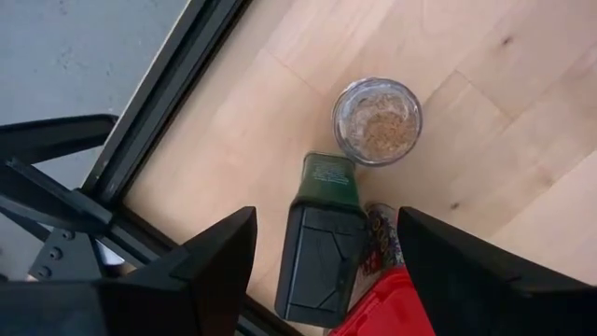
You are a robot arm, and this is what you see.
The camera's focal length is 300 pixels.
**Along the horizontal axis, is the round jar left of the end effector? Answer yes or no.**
No.

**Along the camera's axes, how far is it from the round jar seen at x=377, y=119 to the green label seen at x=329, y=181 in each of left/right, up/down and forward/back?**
1.8 cm to the left / 2.6 cm down / 1.5 cm forward.

